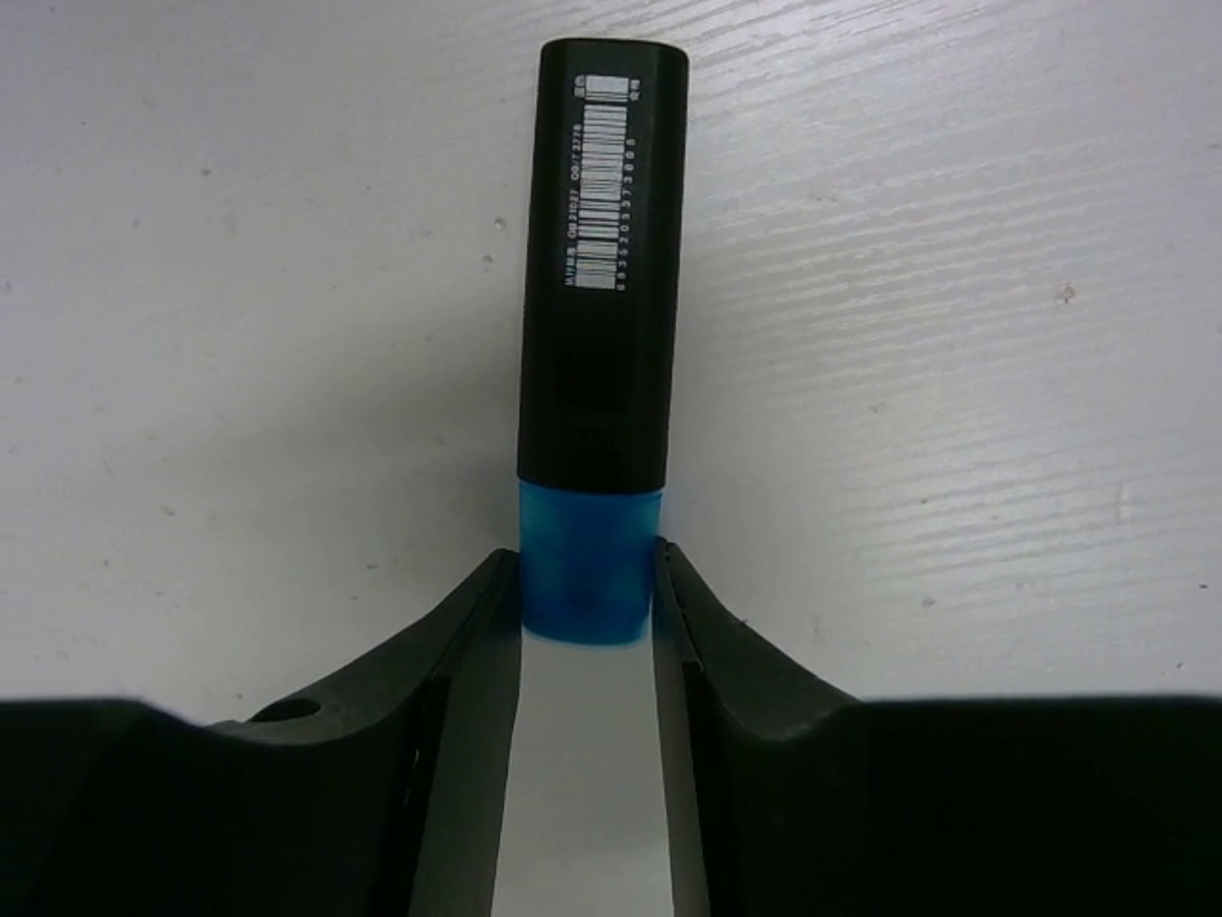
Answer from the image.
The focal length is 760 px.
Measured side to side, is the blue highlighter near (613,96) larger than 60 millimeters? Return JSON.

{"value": false}

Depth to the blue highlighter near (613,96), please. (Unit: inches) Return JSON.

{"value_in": 5}

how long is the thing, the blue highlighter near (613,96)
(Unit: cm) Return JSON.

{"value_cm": 10}

